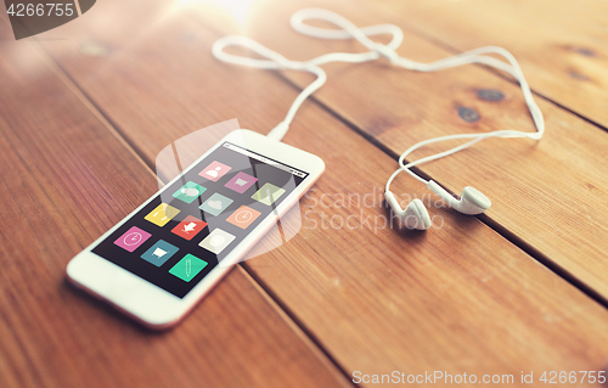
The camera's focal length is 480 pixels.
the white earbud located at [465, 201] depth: 240 mm
